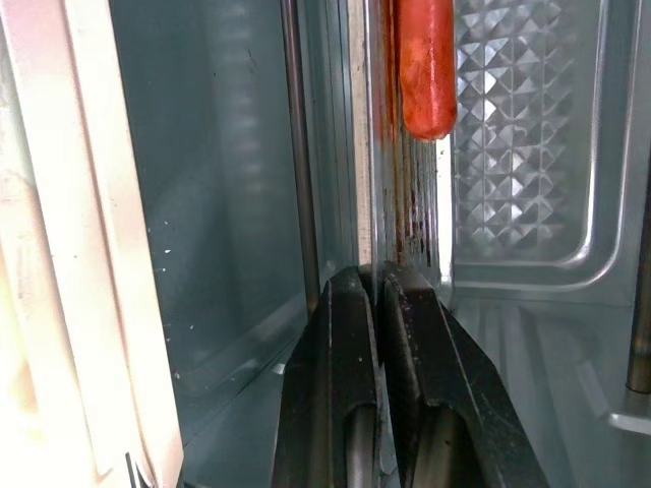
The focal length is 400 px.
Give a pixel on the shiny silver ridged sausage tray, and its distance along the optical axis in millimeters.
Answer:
(529,151), 279 millimeters

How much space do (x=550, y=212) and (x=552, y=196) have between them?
0.46 inches

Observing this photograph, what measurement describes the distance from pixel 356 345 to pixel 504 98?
267 millimetres

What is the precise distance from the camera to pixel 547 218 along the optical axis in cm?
28.5

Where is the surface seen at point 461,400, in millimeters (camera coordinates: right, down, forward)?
(22, 24, 61)

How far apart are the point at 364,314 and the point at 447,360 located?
22 mm

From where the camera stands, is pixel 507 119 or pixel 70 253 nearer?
pixel 70 253

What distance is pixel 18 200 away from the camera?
0.292ft

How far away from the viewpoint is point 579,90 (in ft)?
0.86

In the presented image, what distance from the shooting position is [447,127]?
0.292 feet

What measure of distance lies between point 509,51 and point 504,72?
1.4 centimetres

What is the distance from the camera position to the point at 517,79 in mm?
273

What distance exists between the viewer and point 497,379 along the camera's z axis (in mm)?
61

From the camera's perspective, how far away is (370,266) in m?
0.08

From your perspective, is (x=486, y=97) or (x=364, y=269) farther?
(x=486, y=97)

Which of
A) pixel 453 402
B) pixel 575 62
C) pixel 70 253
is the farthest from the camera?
pixel 575 62

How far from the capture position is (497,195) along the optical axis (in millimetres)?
294

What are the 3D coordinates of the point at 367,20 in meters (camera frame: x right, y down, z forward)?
(0.010, -0.045, 0.080)
